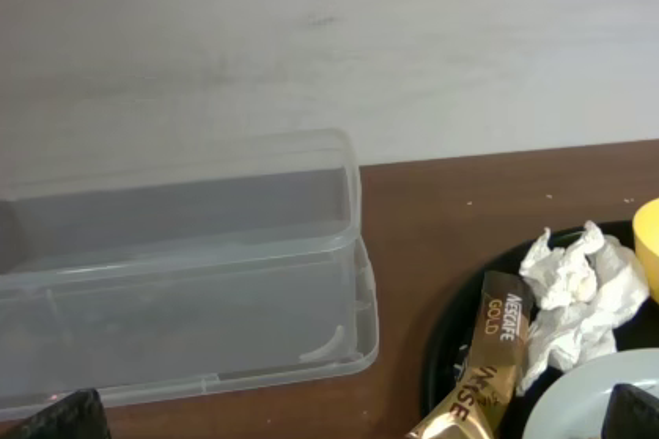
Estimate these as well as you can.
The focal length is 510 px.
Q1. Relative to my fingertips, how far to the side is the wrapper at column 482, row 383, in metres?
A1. right 0.066 m

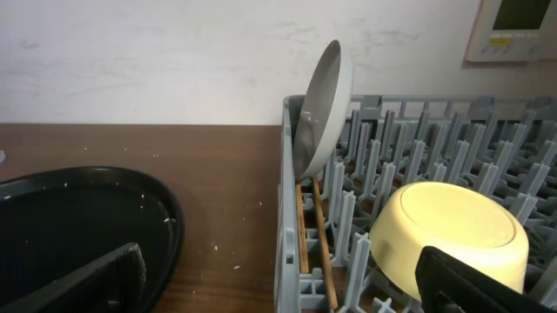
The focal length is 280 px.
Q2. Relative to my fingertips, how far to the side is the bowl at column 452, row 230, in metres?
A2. right 0.129 m

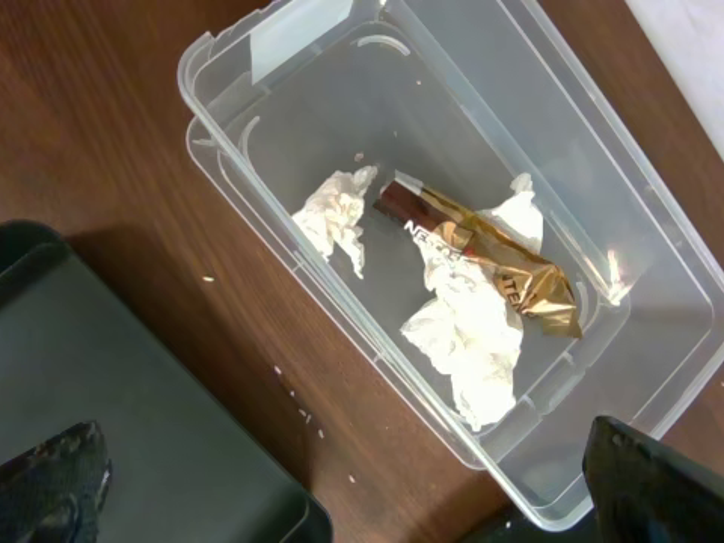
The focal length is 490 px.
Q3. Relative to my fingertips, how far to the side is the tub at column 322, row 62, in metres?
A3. left 0.021 m

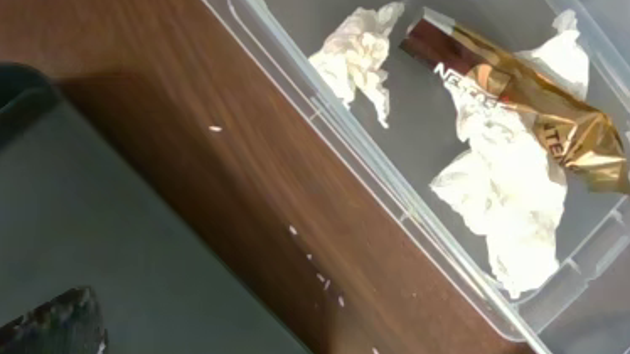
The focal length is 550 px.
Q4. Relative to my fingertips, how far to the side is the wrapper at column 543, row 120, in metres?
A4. right 0.101 m

